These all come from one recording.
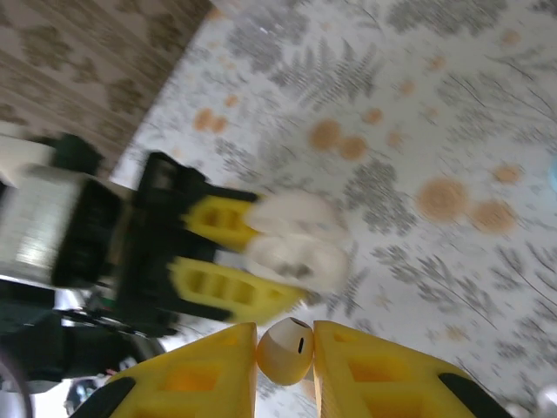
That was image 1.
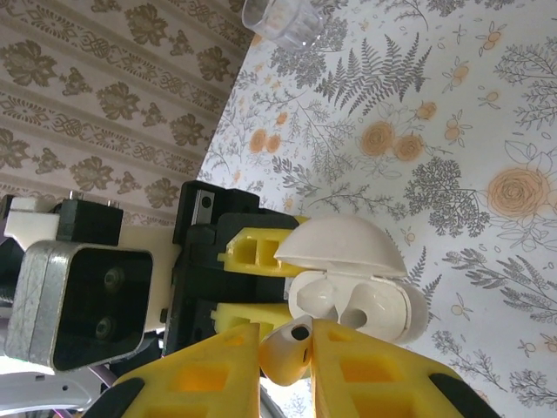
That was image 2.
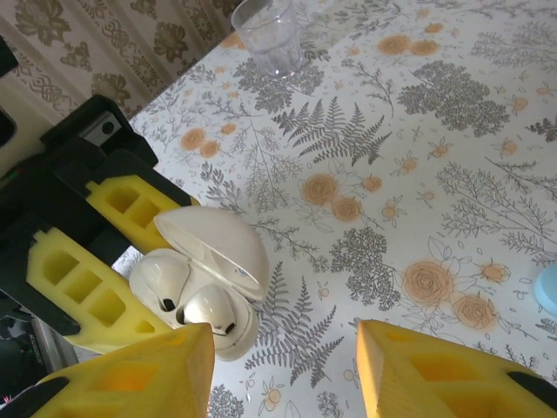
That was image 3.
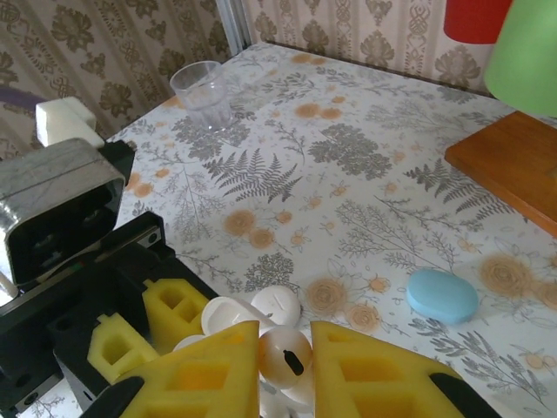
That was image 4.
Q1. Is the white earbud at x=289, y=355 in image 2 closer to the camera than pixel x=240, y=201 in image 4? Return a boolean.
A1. True

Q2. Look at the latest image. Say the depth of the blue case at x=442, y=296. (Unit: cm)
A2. 29.6 centimetres

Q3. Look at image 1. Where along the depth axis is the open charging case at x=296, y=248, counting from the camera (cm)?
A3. 15.1 centimetres

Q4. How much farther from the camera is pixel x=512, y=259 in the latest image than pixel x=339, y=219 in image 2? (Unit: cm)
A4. 22.3 centimetres

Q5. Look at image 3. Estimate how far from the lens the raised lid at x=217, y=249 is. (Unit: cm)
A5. 10.2 centimetres

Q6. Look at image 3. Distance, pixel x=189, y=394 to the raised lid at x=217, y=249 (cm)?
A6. 4.1 centimetres

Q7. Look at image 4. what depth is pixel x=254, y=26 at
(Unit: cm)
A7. 77.6 centimetres

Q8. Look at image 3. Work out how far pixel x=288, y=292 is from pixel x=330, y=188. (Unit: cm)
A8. 12.2 centimetres

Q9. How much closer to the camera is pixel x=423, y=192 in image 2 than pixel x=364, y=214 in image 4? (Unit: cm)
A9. 8.3 centimetres

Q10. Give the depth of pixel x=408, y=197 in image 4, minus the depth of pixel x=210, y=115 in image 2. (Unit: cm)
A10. -30.5 centimetres

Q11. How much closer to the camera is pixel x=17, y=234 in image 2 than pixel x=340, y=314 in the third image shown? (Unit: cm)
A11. 17.6 centimetres

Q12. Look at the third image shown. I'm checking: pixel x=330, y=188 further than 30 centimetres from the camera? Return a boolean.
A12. True

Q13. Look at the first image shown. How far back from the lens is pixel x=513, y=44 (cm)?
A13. 30.4 centimetres

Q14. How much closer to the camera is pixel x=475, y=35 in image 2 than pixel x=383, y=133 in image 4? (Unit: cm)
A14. 17.3 centimetres

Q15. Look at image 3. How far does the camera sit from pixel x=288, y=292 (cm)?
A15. 33.4 centimetres

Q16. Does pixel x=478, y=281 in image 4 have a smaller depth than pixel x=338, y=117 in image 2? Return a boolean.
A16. True

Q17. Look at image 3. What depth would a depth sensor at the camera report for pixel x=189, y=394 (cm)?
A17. 7.2 centimetres

